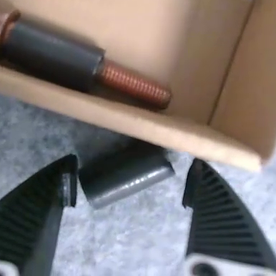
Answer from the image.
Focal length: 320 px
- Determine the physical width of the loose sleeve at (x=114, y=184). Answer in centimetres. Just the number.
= 2
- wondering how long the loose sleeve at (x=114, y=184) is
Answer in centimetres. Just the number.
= 4
